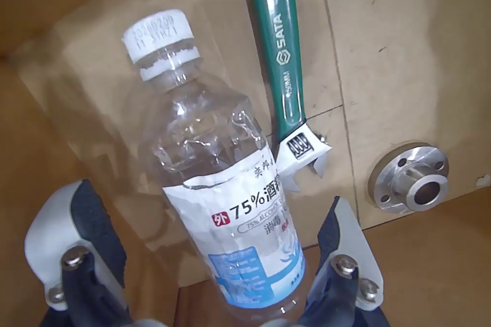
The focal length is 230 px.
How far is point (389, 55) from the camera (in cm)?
13.1
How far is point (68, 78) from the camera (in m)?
0.136
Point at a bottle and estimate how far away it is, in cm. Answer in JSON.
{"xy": [203, 146], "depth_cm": 9.8}
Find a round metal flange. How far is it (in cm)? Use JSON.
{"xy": [410, 180], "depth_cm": 15.2}
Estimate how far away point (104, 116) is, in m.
0.148
